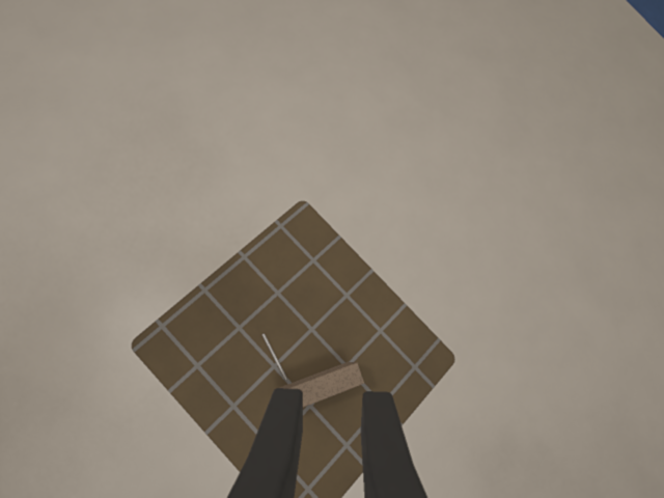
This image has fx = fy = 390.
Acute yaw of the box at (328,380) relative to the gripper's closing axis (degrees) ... 21 deg
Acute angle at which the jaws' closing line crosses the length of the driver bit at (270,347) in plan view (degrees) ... 59 deg
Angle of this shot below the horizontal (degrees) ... 72 deg
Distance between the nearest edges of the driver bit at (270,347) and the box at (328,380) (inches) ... 0.2 inches
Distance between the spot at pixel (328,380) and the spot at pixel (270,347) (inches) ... 2.9 inches
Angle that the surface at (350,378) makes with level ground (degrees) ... 0 deg
